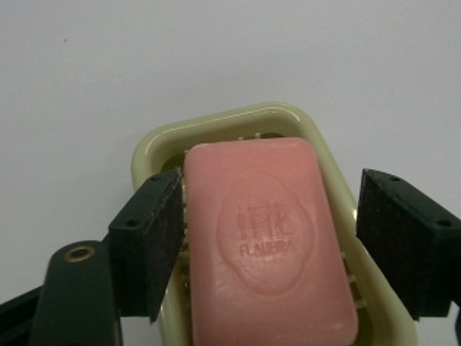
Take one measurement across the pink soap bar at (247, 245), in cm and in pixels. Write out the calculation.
Actual size ≈ 4.1 cm
Edge pixels: (189, 248), (337, 241)
Apparent size = sqrt((337 - 189)^2 + (248 - 241)^2) = 148 px
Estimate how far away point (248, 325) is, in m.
0.077
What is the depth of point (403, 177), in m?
0.168
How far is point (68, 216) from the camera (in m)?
0.152
